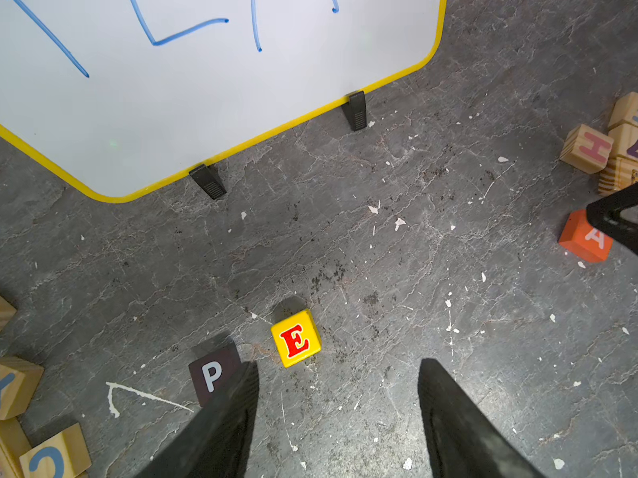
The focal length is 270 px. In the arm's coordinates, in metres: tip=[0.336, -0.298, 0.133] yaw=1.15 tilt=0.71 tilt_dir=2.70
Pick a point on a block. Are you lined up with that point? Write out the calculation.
Block: at (580, 242)
Where the gripper would land, going straight down: (336, 334)
Gap right in the picture ≈ 0.194 m
Gap up in the picture ≈ 0.067 m
Picture right, in the arm's axes = (cos(yaw), sin(yaw)) = (cos(1.15), sin(1.15)) = (0.408, 0.913)
Picture up, in the arm's axes = (-sin(yaw), cos(yaw)) = (-0.913, 0.408)
Move = gap right · picture right + gap up · picture up = 0.194 · (0.408, 0.913) + 0.067 · (-0.913, 0.408) = (0.018, 0.204) m
Target = tip + move = (0.336, -0.298) + (0.018, 0.204) = (0.354, -0.094) m
Length of the move = √(0.018² + 0.204²) = 0.205 m
Lined up (within 0.02 m)? 0.205 ≥ 0.02, so no
